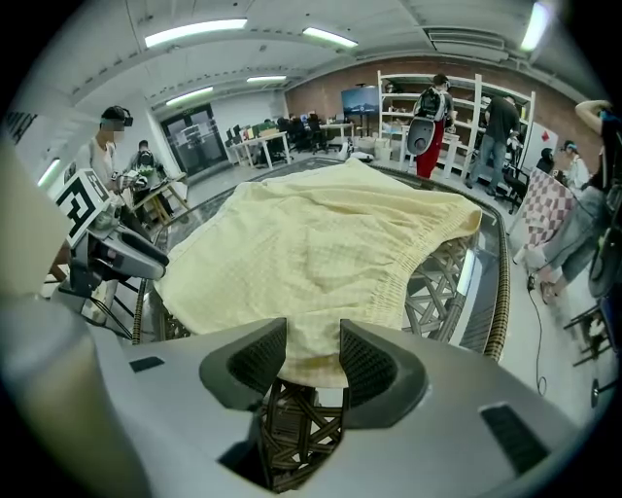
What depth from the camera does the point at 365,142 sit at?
2.598 metres

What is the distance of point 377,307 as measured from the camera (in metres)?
0.101

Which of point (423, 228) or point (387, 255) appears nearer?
point (387, 255)

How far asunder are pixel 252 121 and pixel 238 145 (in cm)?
199.7

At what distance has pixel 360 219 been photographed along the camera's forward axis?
179mm

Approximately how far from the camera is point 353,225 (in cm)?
17.3

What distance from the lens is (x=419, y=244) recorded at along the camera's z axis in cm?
13.9

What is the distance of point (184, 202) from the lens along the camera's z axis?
113.6 cm

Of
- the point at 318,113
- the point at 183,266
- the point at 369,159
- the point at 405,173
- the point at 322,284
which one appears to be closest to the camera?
the point at 322,284

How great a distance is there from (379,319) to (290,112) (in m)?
6.688

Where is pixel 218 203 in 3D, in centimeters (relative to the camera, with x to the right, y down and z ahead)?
(-26.5, -12.7, 36.5)

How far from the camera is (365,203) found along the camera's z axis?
0.196 m

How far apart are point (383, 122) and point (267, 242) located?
161.73 inches

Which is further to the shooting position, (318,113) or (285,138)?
(318,113)

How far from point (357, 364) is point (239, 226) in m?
0.245

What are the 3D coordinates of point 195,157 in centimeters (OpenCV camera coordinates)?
(-399.1, -314.2, 377.4)

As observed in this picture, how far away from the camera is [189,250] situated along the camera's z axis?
0.689 ft

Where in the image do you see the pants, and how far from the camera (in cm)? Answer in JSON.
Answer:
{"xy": [312, 243], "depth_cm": 15.7}
